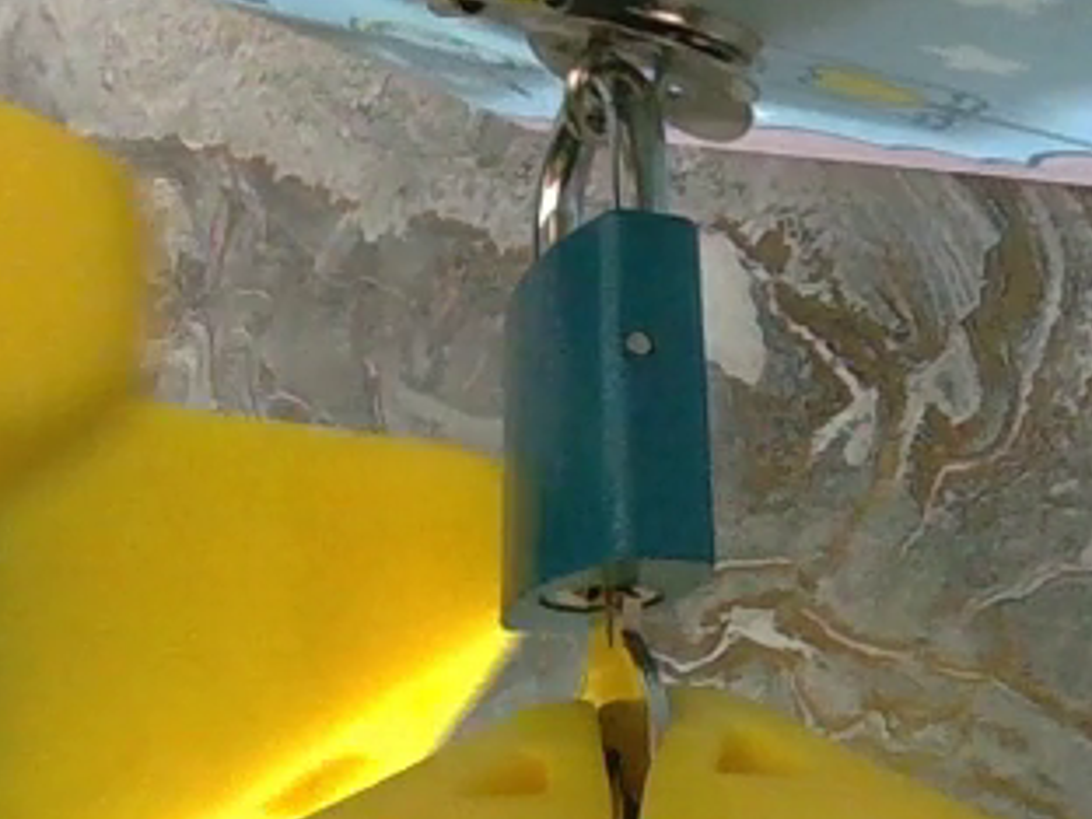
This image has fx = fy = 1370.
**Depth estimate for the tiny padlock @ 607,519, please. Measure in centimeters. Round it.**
8 cm

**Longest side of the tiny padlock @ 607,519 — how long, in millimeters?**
39 mm

